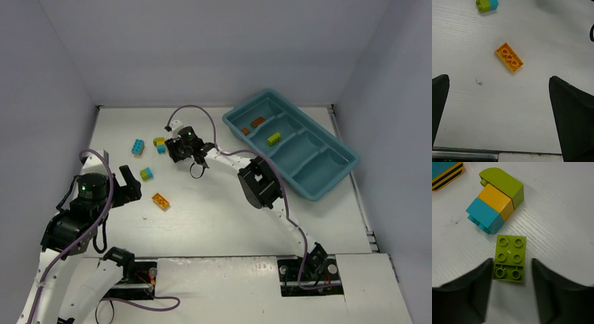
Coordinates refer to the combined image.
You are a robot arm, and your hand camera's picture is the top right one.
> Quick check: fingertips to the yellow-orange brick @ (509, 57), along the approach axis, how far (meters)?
0.167 m
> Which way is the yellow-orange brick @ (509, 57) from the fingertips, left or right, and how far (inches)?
0.7 in right
